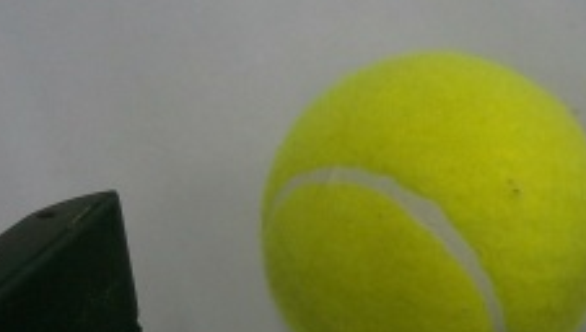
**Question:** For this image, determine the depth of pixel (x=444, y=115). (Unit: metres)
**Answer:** It's roughly 0.086 m from the lens.

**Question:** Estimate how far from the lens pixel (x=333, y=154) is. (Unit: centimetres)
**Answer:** 9.1 cm, roughly.

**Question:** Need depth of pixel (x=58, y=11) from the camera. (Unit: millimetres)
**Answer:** The depth is 181 mm.

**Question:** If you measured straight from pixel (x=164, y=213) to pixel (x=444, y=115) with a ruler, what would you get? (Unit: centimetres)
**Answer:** Best guess: 9.6 cm.

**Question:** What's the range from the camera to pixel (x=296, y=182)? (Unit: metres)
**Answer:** It's roughly 0.096 m from the lens.

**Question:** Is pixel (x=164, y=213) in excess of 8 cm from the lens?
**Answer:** Yes.

